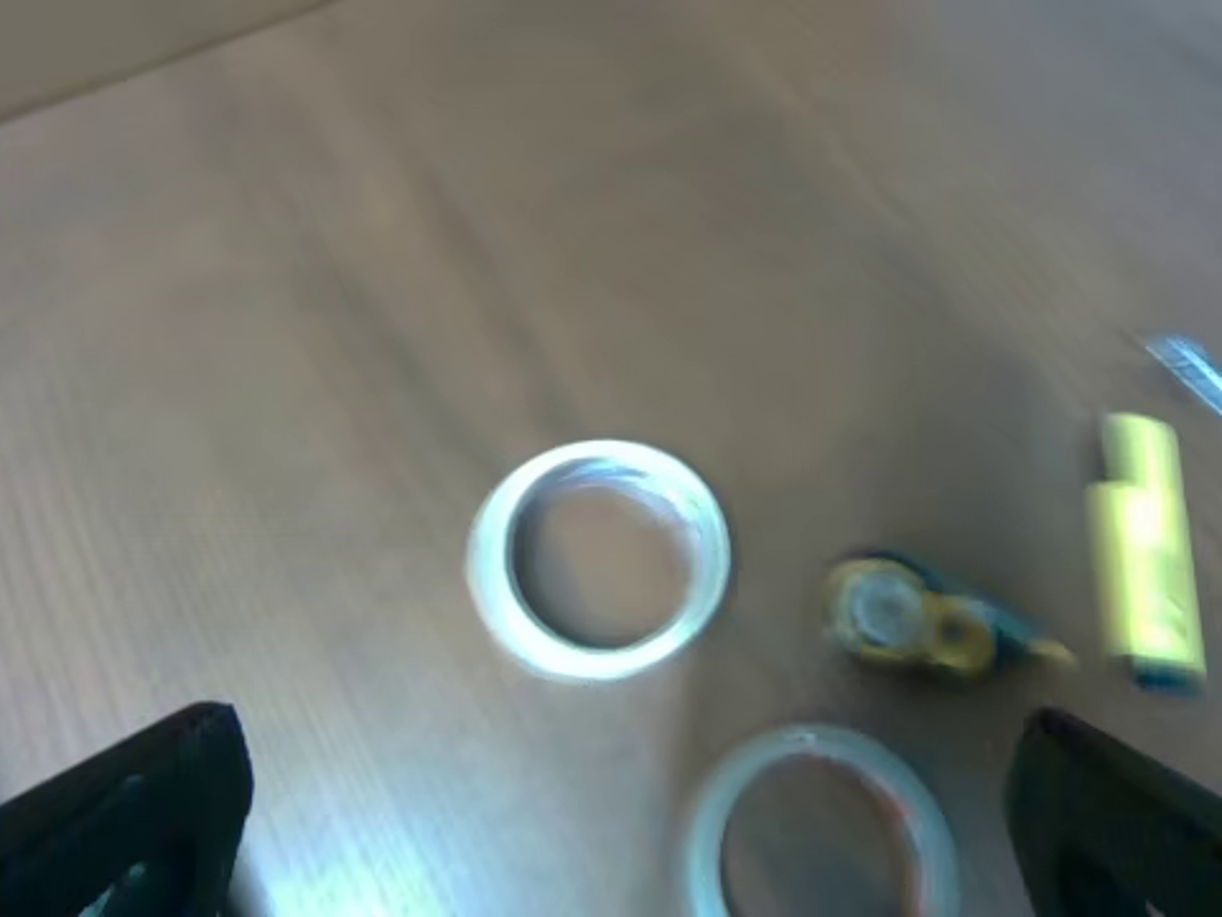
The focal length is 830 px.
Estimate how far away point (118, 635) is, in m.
0.317
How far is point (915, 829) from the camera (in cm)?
29.4
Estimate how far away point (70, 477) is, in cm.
34.3
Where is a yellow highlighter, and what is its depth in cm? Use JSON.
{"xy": [1139, 510], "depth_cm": 34.2}
